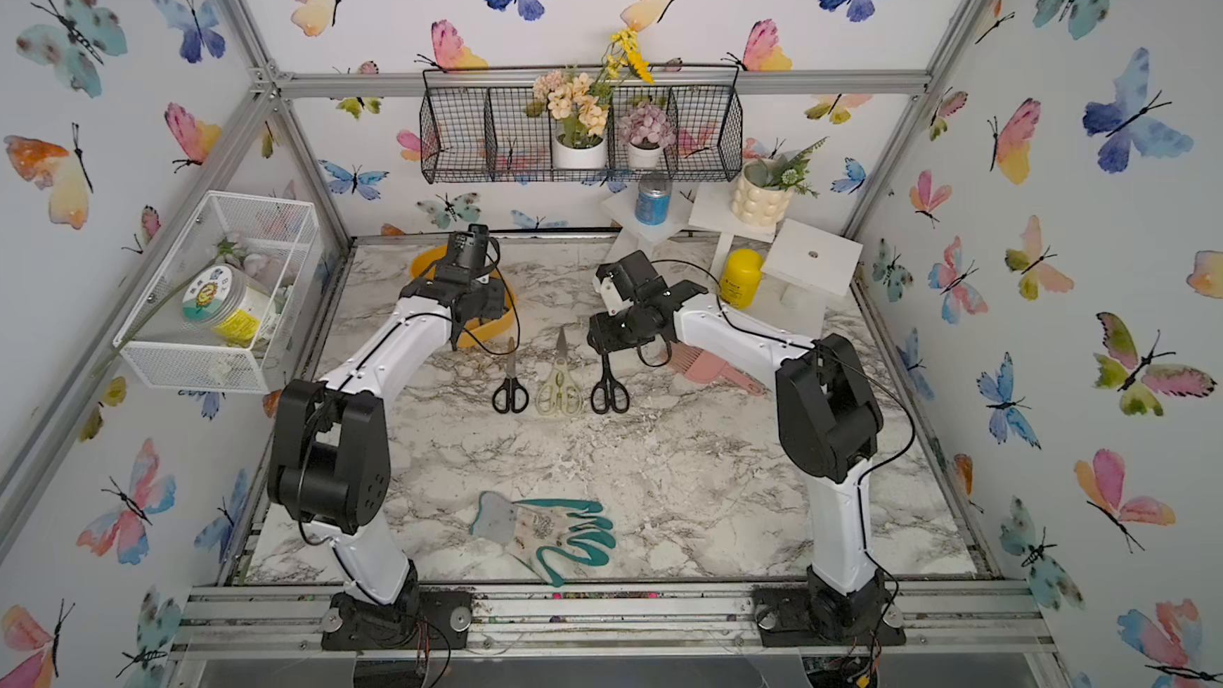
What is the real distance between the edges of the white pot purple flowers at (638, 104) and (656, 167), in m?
0.112
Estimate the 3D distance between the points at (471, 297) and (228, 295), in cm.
28.9
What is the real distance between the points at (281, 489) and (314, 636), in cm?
41.5
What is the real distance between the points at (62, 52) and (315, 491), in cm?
59.2
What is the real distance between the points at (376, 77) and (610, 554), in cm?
90.3
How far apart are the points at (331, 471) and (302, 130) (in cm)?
79.6
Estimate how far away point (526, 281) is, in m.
1.166
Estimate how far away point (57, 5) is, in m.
0.601
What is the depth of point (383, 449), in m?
0.503
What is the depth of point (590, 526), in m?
0.830
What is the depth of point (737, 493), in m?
0.872
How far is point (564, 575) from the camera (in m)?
0.793
